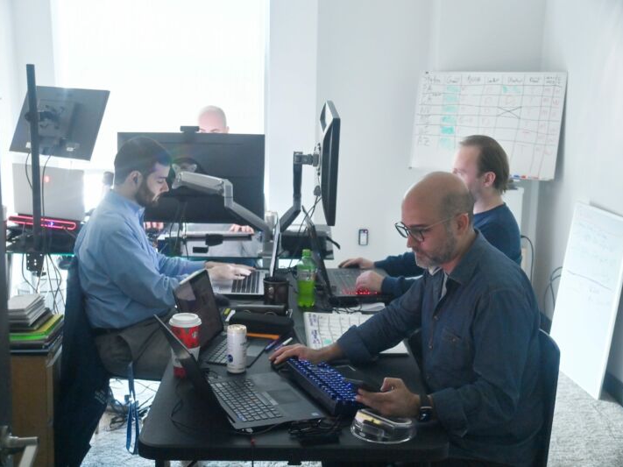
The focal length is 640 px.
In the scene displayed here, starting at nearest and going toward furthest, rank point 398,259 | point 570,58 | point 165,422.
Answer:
point 165,422
point 398,259
point 570,58

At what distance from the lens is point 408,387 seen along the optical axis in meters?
1.60

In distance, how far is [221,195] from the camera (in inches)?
106

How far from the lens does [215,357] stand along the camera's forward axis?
1.73m

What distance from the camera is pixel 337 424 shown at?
54.3 inches

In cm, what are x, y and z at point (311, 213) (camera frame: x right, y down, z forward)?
(0, -8, 264)

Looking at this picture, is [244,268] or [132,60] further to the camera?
[132,60]

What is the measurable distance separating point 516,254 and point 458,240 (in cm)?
81

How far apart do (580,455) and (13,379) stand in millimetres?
2233

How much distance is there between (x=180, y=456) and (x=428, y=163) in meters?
3.33

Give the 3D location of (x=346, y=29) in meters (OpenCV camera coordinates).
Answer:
(0.24, -1.39, 4.37)

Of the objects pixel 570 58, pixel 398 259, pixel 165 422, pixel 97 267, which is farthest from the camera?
pixel 570 58

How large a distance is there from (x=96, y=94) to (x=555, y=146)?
8.93ft

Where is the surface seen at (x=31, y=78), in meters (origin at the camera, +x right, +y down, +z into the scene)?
(-1.20, -0.66, 2.74)

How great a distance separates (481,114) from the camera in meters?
4.15

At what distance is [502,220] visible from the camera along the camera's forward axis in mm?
2371

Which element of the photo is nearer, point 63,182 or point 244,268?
point 244,268

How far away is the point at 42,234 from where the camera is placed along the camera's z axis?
2.90 metres

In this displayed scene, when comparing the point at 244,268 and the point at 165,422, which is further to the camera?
the point at 244,268

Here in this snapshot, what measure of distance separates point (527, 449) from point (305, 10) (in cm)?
335

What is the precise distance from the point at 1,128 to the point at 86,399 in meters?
2.43

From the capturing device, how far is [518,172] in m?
4.08

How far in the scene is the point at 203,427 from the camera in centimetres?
136
